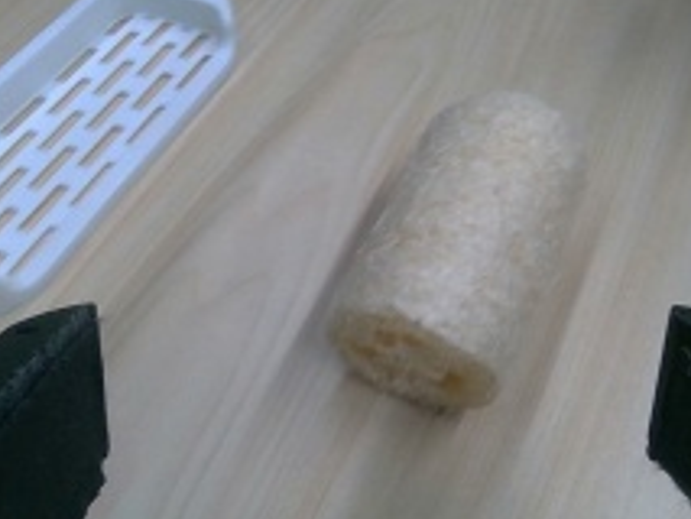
- How far does the camera sit from the surface at (523, 309)?
- 17.5 cm.
- How far does the camera sit from the surface at (141, 351)?
- 20.3 cm.
- How far does the camera sit from the roll at pixel (465, 251)?
- 16.9 cm.
- How far does the camera sit from the rack at pixel (40, 147)?
- 25.0 cm.
- How far does the camera sit from the surface at (170, 462)?
- 18.3 cm.
